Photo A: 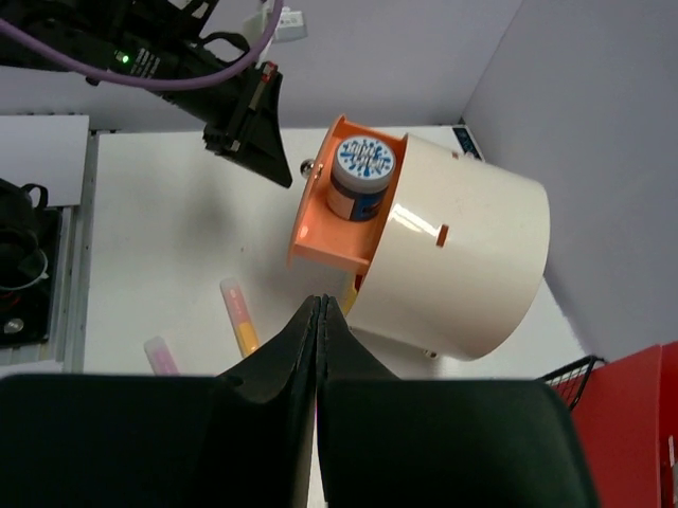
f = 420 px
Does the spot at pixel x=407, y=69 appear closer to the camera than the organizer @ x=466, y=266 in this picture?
no
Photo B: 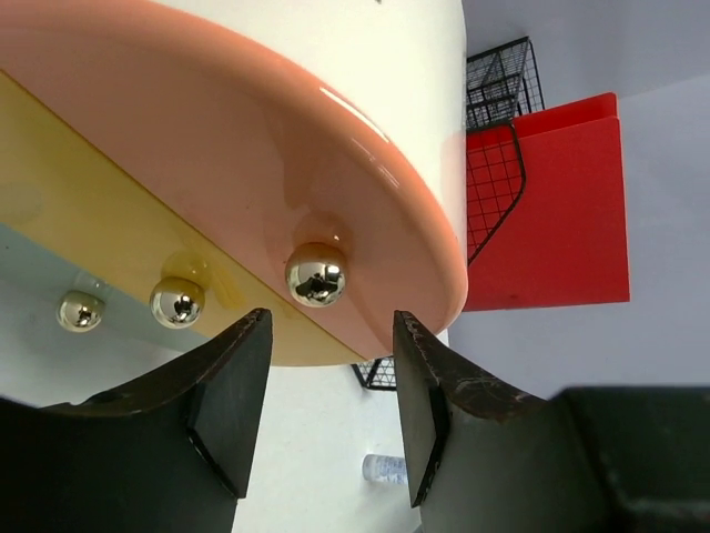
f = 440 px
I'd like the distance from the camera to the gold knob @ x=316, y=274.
around 0.151 meters
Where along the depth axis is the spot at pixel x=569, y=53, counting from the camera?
around 0.668 meters
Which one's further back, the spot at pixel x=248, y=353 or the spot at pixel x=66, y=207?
the spot at pixel x=66, y=207
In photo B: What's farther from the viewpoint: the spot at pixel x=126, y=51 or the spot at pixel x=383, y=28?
the spot at pixel x=383, y=28
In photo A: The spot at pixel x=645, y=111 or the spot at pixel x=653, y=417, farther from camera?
the spot at pixel x=645, y=111
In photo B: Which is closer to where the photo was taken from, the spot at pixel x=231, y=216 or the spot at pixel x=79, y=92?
the spot at pixel x=79, y=92
